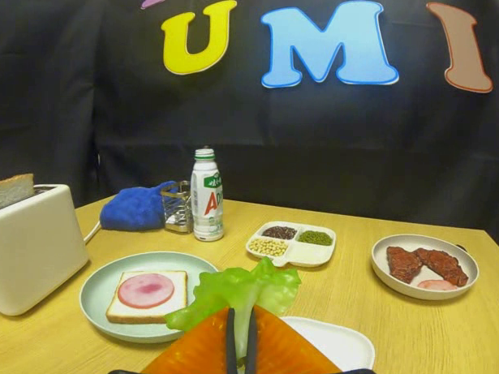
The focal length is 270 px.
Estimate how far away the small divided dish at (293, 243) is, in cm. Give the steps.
Actual size: about 16.7 cm
Opposite edges: (249, 239), (333, 250)
Apparent size = sqrt((333 - 249)^2 + (250 - 239)^2) = 85 px
Distance from the camera = focal length * actual size / apparent size = 270 * 16.7 / 85 = 53.0 cm
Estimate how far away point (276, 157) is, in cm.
70.4
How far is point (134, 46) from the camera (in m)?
0.821
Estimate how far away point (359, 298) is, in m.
0.346
